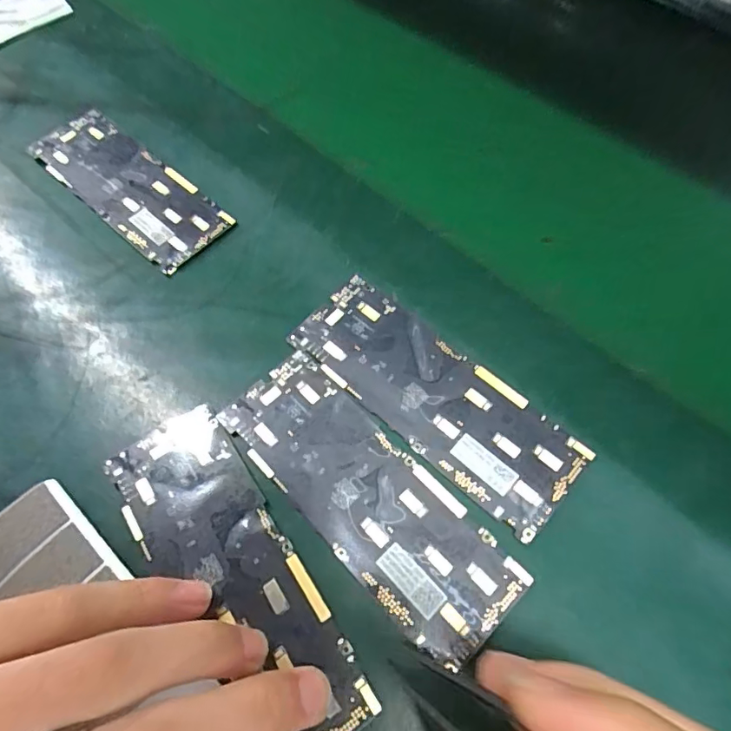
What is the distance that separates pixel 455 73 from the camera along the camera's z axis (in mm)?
350

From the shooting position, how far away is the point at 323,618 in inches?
6.61

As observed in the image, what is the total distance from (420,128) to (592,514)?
34.5 cm

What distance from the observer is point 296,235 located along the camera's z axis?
0.241 meters

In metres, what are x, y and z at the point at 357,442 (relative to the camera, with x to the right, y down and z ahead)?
(-0.003, 0.030, 0.196)

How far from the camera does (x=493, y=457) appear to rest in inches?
7.51

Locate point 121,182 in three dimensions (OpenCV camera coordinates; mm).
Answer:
(-127, -95, 259)

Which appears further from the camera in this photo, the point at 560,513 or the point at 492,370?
the point at 492,370

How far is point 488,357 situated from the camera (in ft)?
0.687

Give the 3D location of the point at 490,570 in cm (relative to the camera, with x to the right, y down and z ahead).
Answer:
(4.4, 7.1, 17.3)

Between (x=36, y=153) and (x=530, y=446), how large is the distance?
11.62 inches

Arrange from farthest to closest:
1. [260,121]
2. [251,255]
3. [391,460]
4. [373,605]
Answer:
[260,121] > [251,255] > [391,460] > [373,605]

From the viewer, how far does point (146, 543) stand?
179 millimetres

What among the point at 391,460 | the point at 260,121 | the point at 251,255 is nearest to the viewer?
the point at 391,460

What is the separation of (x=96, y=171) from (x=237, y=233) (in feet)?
0.290

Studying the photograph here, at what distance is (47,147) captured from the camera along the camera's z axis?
271 mm

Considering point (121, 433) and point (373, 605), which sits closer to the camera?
point (373, 605)

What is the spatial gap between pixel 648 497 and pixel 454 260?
0.413ft

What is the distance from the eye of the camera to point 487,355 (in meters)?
0.210

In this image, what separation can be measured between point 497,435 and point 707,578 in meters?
0.081

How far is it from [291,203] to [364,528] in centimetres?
15.9

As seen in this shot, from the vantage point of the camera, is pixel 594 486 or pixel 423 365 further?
pixel 423 365

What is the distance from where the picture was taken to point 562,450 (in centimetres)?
19.0
